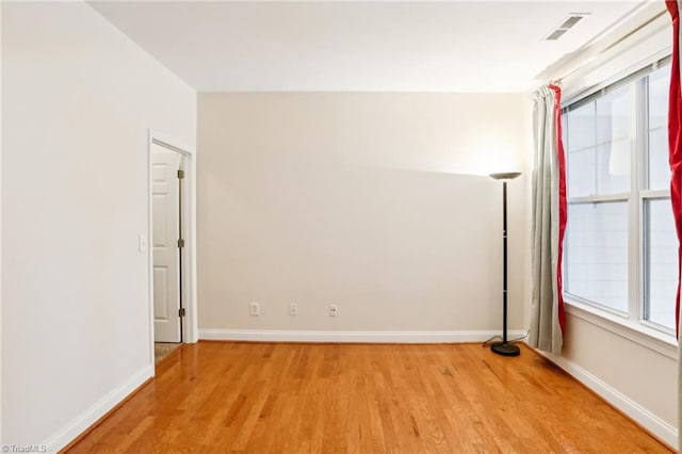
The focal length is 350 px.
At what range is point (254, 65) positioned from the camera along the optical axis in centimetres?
305

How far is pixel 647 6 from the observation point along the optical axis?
2121 mm

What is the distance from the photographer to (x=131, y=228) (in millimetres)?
2617

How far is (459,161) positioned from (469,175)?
6.9 inches

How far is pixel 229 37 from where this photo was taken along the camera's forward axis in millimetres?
2568

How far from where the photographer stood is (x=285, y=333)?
3.73 meters

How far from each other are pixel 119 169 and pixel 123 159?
0.09m

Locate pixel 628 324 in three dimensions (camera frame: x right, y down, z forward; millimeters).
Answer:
(1896, 644, 2336)

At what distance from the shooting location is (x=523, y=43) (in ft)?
8.64

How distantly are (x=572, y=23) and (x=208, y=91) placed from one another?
3.22 meters

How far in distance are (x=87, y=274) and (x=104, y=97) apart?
3.80ft

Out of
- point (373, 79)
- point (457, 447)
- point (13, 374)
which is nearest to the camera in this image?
point (13, 374)

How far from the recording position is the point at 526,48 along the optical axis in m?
2.72

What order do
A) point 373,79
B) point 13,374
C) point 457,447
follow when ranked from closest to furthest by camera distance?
point 13,374, point 457,447, point 373,79

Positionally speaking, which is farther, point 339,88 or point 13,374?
point 339,88

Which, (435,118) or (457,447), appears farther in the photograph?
(435,118)

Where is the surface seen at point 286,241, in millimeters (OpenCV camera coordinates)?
(-578, 152, 3729)

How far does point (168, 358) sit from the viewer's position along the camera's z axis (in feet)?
10.8

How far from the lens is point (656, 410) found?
2.12 metres

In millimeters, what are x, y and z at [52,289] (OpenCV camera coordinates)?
(-1562, 338, 1918)

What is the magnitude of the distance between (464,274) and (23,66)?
3.69 m

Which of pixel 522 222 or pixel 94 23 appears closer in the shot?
pixel 94 23

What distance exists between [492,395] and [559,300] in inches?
40.1
